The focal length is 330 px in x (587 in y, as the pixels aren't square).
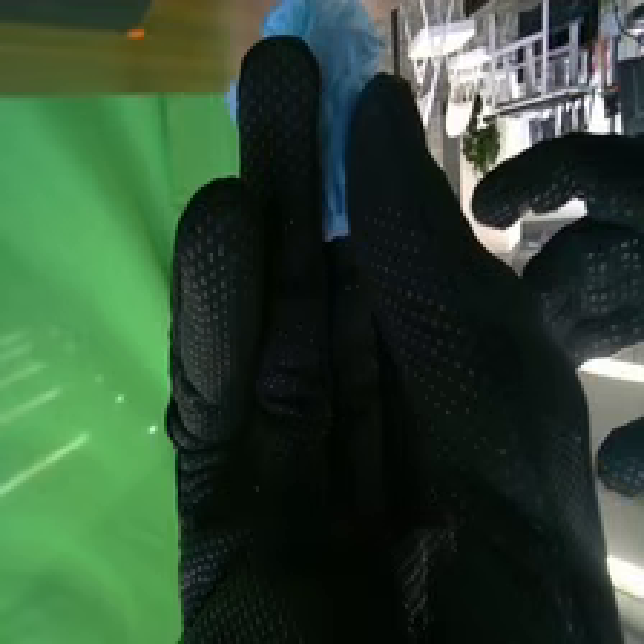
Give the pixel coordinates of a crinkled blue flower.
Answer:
(346, 64)

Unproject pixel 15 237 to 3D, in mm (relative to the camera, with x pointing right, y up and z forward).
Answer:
(-829, 125, 864)

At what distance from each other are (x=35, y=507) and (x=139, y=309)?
426 mm

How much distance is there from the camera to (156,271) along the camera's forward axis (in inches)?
45.62

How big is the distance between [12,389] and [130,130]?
53.9 cm

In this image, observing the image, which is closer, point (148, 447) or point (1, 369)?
point (1, 369)

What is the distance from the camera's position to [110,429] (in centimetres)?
106.6

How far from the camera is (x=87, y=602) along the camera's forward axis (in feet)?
3.491

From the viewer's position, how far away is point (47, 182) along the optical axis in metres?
0.902

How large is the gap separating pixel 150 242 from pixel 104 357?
261 mm

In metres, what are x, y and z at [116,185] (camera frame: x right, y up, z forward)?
(-0.671, 0.243, 1.037)

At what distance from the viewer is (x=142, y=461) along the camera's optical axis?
1148 millimetres

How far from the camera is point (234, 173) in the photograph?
135.3cm

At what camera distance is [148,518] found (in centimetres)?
117.2

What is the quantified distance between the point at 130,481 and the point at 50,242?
0.497 m

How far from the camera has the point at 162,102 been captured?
3.789ft
